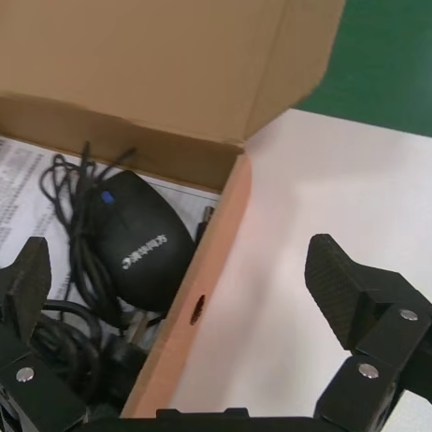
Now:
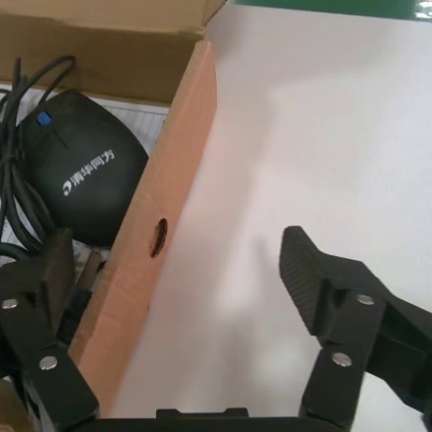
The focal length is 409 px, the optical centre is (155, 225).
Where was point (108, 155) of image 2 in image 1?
[161, 239]
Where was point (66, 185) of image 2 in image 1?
[126, 261]
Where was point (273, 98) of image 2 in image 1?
[300, 191]
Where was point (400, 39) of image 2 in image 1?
[412, 150]
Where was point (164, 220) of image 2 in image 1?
[203, 296]
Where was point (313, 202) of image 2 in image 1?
hidden
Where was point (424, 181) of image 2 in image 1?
[424, 279]
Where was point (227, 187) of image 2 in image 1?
[256, 266]
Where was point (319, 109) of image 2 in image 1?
[338, 206]
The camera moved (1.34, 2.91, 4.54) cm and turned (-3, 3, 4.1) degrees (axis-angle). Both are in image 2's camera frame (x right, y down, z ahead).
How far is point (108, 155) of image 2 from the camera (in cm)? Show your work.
In image 1: (161, 239)
Lens distortion: small
With the camera's turn undone = (161, 239) rotated by (3, -3, -4.1) degrees = (140, 218)
Disparity in y = 218 − 155 = 63 px
Pixels from centre = 218 − 225 = -7 px
Depth = (focal length × move down − pixels from centre × move ahead) / disparity = (409 × 2.91 − (-7) × 4.54) / 63 = (1190.19 − (-31.78)) / 63 = 1221.97 / 63 = 19.4 cm
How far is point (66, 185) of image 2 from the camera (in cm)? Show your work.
In image 1: (126, 261)
Lens distortion: small
With the camera's turn undone = (126, 261) rotated by (3, -3, -4.1) degrees = (106, 242)
Disparity in y = 242 − 185 = 57 px
Pixels from centre = 242 − 225 = 17 px
Depth = (focal length × move down − pixels from centre × move ahead) / disparity = (409 × 2.91 − 17 × 4.54) / 57 = (1190.19 − 77.18) / 57 = 1113.01 / 57 = 19.5 cm
